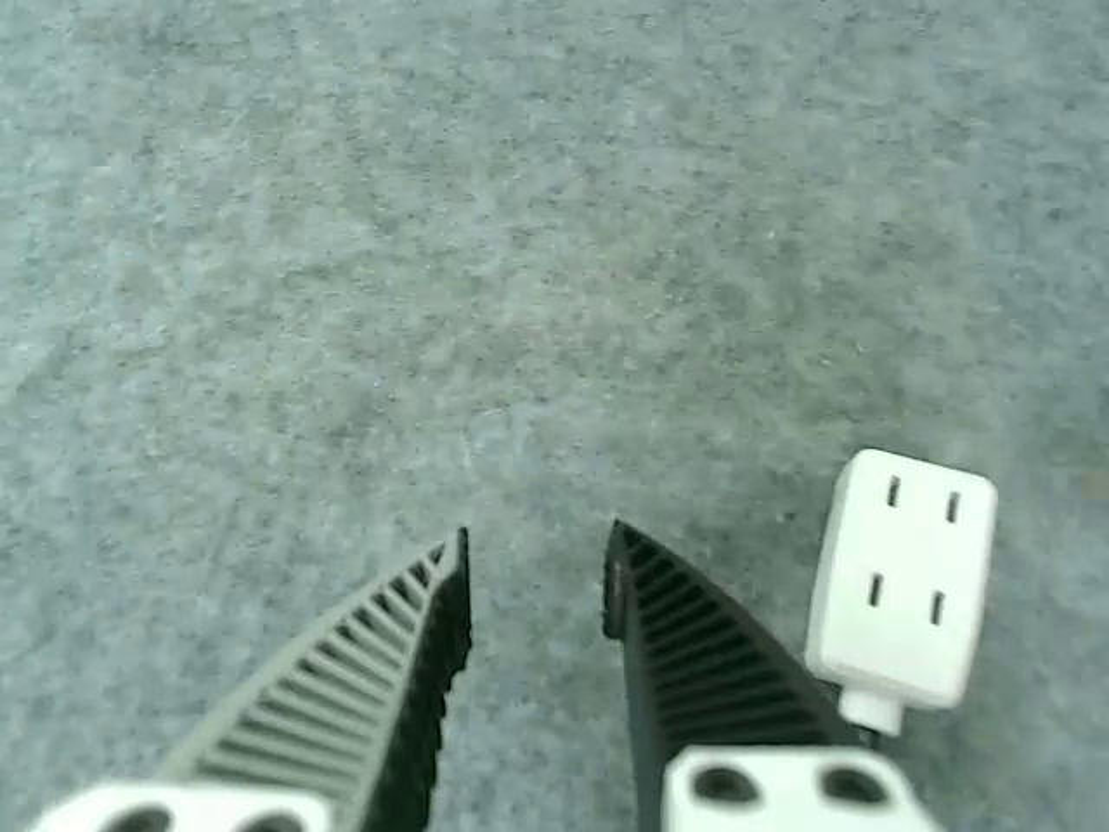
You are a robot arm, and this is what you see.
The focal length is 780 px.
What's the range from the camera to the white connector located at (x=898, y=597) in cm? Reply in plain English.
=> The white connector located at (x=898, y=597) sits about 16 centimetres away.
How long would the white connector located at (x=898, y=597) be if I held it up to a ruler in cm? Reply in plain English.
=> It comes to about 6 centimetres.
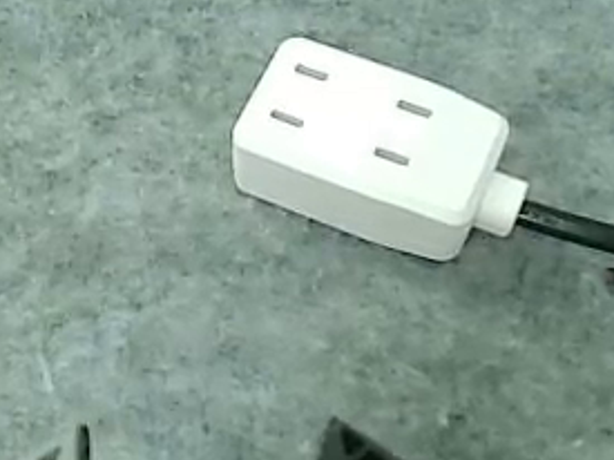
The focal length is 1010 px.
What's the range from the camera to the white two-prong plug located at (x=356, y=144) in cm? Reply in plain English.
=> The white two-prong plug located at (x=356, y=144) sits about 19 centimetres away.
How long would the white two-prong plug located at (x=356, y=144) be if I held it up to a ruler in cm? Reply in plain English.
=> It comes to about 6 centimetres.
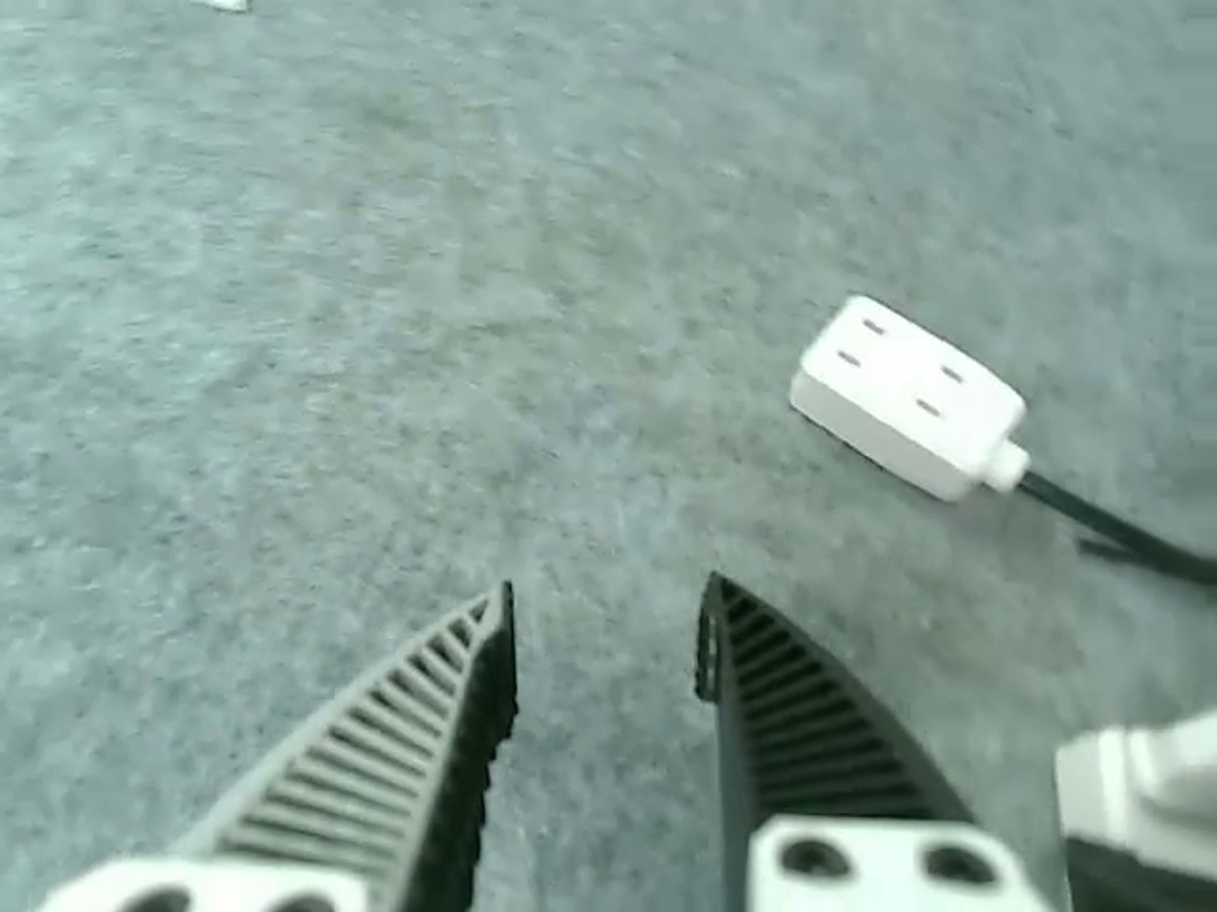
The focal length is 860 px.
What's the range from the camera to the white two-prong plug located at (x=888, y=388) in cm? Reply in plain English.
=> The white two-prong plug located at (x=888, y=388) sits about 21 centimetres away.
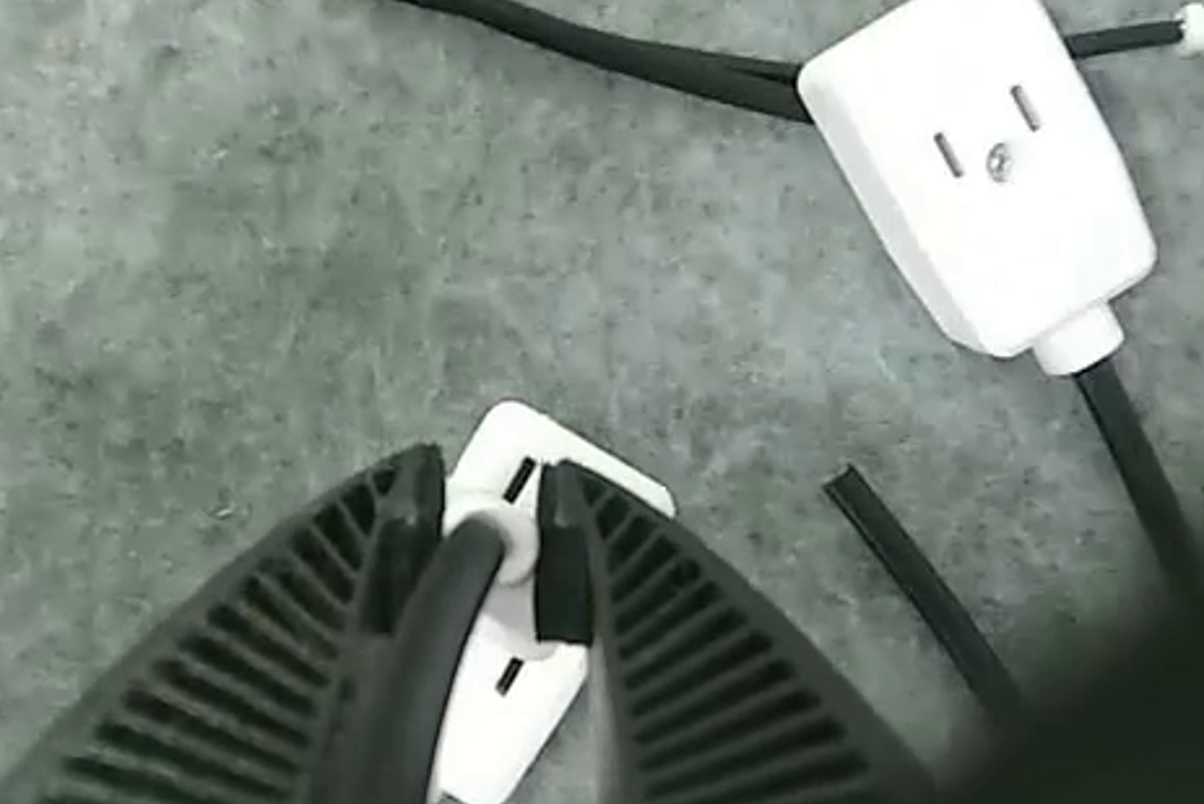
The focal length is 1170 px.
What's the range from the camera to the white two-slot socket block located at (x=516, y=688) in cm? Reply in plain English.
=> The white two-slot socket block located at (x=516, y=688) sits about 16 centimetres away.
